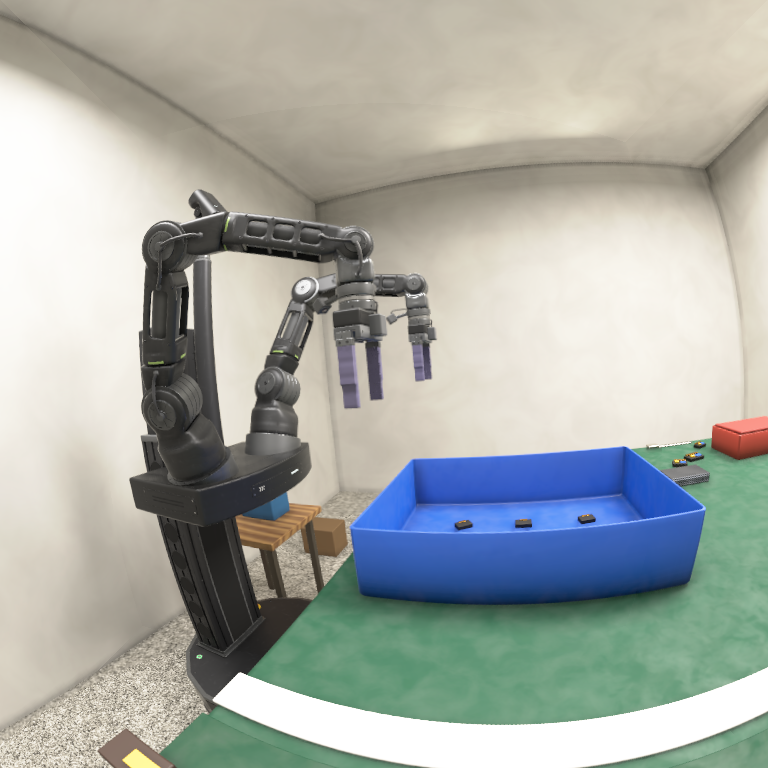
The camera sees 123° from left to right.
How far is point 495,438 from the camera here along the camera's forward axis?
2.72m

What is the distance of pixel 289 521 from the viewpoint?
1349 millimetres

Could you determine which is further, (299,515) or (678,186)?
(678,186)

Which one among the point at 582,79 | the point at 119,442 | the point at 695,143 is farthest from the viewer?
the point at 695,143

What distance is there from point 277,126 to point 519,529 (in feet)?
8.04

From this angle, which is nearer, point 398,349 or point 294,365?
point 294,365

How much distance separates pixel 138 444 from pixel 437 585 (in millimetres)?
1402

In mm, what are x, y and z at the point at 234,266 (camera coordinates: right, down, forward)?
(-916, -720, 1981)

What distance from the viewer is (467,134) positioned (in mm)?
2066

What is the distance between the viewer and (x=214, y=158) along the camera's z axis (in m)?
1.73

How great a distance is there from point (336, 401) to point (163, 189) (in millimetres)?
2180

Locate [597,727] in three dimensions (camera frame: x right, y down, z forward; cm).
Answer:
(20.5, 33.0, 18.3)

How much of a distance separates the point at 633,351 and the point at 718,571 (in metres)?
2.52

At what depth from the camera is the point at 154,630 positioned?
1.12m

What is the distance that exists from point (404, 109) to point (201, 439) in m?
2.21

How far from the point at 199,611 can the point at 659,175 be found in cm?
406.8

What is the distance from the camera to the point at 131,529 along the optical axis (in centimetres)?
116.5

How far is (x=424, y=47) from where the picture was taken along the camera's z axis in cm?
123.1

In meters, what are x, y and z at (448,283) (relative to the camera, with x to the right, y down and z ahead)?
(0.515, -0.802, 2.748)

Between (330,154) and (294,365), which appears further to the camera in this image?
(330,154)

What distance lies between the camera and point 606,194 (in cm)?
227.7

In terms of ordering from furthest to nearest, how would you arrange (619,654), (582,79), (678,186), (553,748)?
(678,186)
(582,79)
(619,654)
(553,748)

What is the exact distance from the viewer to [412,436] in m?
2.92
